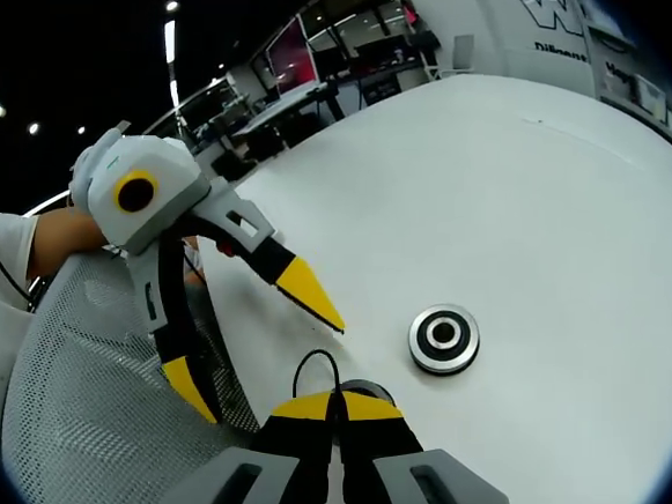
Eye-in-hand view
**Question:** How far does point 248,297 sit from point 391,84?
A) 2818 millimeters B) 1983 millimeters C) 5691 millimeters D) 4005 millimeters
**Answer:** B

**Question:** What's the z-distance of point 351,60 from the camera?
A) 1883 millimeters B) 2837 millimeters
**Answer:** A

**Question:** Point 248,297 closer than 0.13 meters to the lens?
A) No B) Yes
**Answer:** A

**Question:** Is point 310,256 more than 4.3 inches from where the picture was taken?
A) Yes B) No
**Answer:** A

